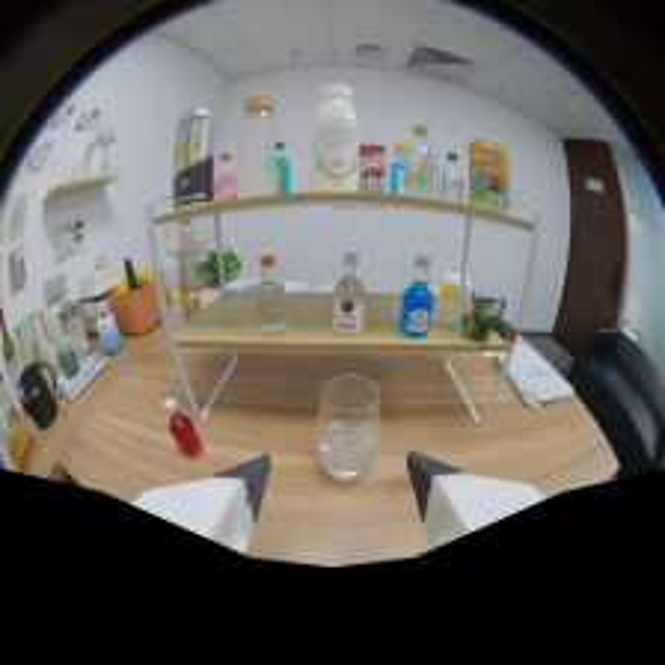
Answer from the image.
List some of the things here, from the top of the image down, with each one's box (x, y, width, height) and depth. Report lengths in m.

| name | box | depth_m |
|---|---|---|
| white bottle | [312, 83, 47, 110] | 0.207 |
| black tall can | [172, 107, 45, 101] | 0.216 |
| clear glass liquor bottle | [407, 125, 32, 71] | 0.223 |
| colorful yellow can | [469, 140, 42, 71] | 0.205 |
| white bottle | [442, 154, 24, 48] | 0.313 |
| two-tier wooden shelf | [148, 193, 392, 232] | 0.374 |
| clear glass liquor bottle | [332, 252, 33, 83] | 0.297 |
| clear glass liquor bottle | [255, 255, 33, 80] | 0.311 |
| blue liquor bottle | [401, 255, 32, 83] | 0.298 |
| white bottle | [163, 258, 24, 63] | 0.741 |
| white bottle | [442, 267, 27, 30] | 0.708 |
| clear drinking glass | [318, 374, 62, 107] | 0.303 |
| small red bottle | [163, 398, 39, 59] | 0.290 |

